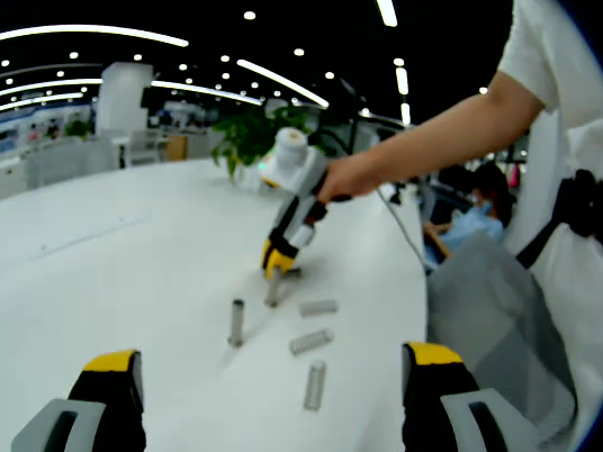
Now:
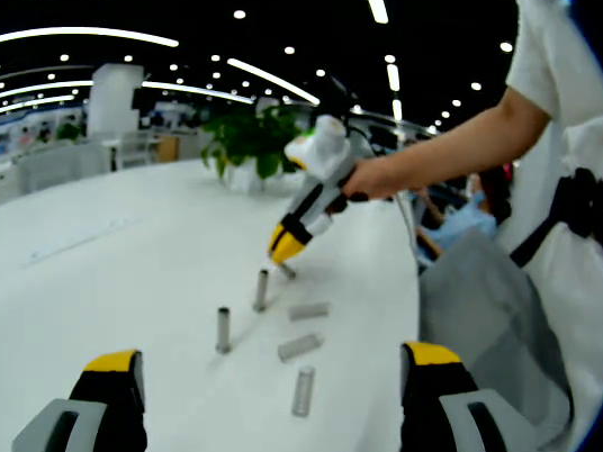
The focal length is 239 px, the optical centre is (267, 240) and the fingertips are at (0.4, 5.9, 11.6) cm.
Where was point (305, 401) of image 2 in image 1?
[316, 395]
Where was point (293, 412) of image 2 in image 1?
[304, 405]
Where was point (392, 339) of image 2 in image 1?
[399, 336]
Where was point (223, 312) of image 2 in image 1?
[237, 303]
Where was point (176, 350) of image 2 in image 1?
[182, 346]
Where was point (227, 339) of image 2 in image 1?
[240, 332]
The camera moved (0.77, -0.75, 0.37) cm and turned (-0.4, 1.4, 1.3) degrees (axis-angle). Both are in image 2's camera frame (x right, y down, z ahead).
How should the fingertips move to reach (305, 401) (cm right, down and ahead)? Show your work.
Match in image 1: (316, 395)
Lens distortion: too large to triangulate
Depth ≈ 18.4 cm
Right of the camera ≈ 3.5 cm
Down from the camera ≈ 15.0 cm
Offset = (right, down, depth) - fingertips = (3.5, 15.0, 18.4) - (0.4, 5.9, 11.6) = (3.1, 9.1, 6.8) cm
Between the fingers? no
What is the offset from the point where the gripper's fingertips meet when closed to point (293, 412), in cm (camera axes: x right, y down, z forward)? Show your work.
Match in image 1: (304, 405)
Lens distortion: too large to triangulate
Depth ≈ 17.3 cm
Right of the camera ≈ 2.3 cm
Down from the camera ≈ 15.4 cm
Offset = (right, down, depth) - fingertips = (2.3, 15.4, 17.3) - (0.4, 5.9, 11.6) = (1.9, 9.5, 5.7) cm
Between the fingers? no
